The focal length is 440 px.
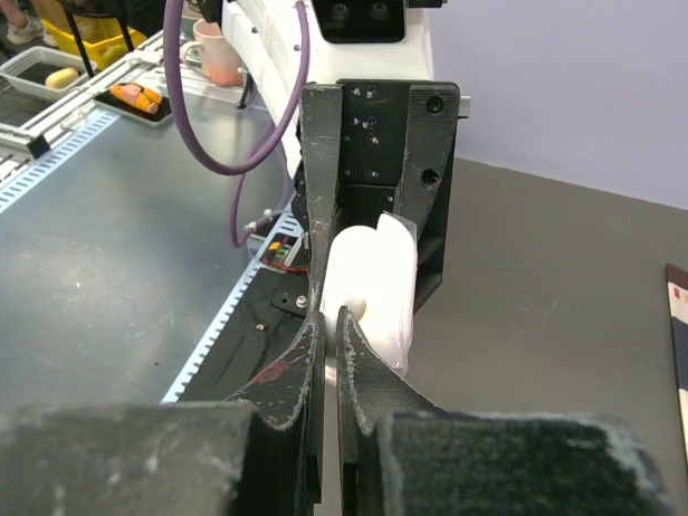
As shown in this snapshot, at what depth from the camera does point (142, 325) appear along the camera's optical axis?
0.462m

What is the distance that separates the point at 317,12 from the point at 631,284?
500 millimetres

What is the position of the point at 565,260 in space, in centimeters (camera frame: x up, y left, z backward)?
(-0.3, -27.6, -54.0)

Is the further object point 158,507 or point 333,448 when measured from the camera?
point 333,448

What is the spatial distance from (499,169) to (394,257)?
1.807 ft

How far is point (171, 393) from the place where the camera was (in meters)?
0.415

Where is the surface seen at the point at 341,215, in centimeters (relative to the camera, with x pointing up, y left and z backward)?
(2.1, 0.1, -21.3)

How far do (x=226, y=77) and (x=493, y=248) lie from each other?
1.779ft

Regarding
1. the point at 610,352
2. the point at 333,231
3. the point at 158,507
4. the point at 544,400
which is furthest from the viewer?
the point at 610,352

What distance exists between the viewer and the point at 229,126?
2.307 feet

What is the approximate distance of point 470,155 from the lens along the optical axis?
2.353ft

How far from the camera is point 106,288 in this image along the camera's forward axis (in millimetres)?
490

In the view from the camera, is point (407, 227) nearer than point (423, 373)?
Yes

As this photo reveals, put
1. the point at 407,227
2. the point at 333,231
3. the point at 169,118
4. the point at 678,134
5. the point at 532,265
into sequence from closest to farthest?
the point at 407,227 → the point at 333,231 → the point at 532,265 → the point at 678,134 → the point at 169,118

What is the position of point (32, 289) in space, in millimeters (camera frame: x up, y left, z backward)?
(-36, 349, -486)

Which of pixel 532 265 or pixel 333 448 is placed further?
pixel 532 265

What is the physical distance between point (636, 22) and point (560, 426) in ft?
2.149

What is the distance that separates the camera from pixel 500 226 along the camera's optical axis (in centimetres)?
57.7

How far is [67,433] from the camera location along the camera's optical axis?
3.3 cm

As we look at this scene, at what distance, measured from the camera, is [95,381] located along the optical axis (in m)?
0.421

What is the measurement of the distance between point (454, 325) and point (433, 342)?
0.107ft

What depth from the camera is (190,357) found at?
1.442ft

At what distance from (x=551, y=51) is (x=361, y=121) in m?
0.486
